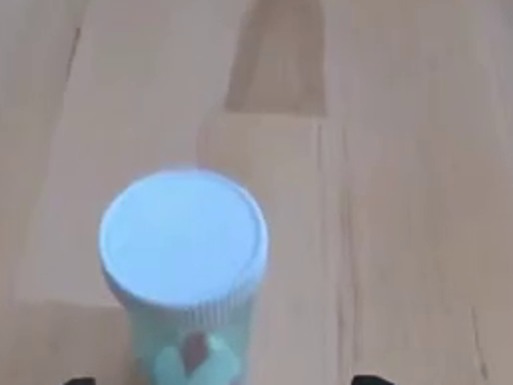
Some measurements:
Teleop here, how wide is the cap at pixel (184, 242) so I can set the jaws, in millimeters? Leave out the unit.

26

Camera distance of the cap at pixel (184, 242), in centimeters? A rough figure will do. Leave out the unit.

10

